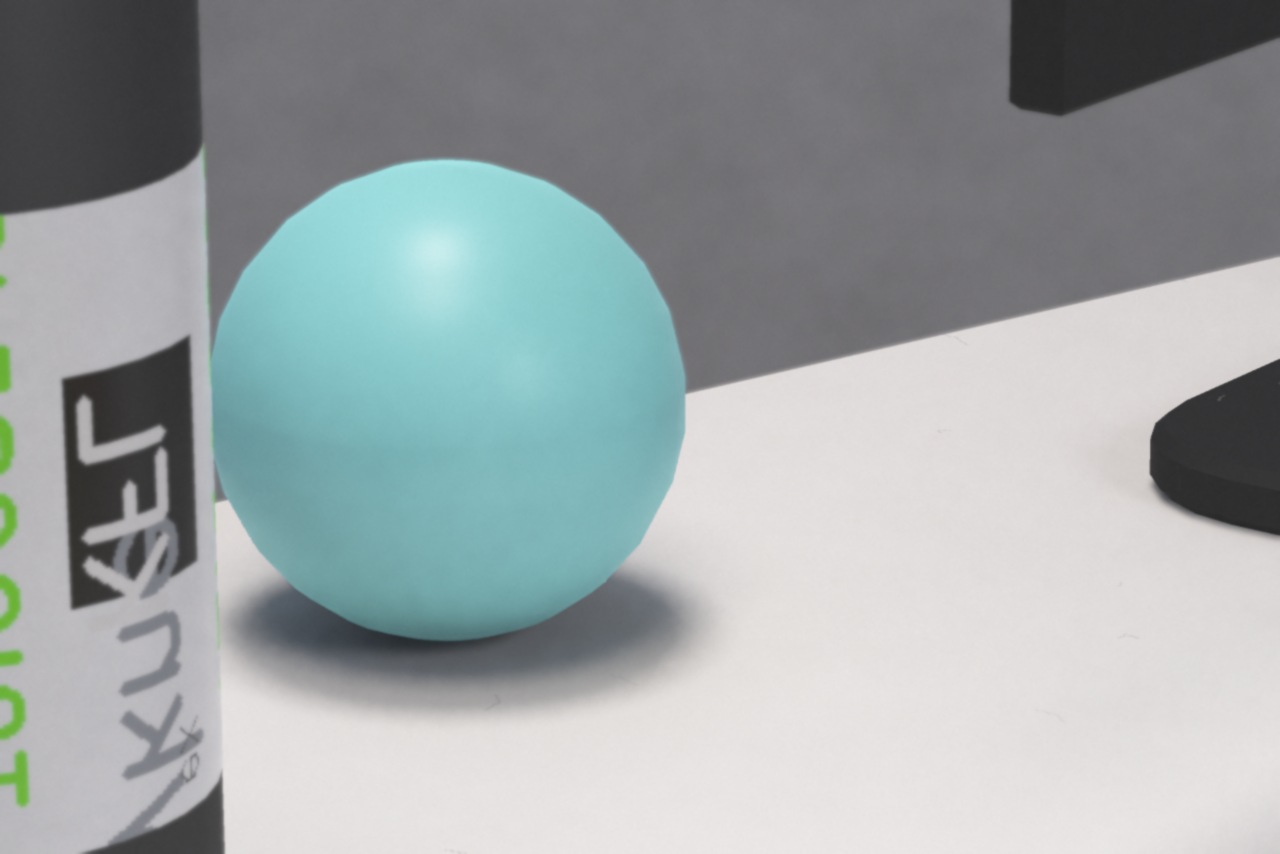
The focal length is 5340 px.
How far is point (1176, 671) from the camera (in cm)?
76.9
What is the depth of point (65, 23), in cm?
57.2
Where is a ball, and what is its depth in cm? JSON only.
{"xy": [446, 400], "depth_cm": 74.3}
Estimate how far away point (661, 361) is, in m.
0.764
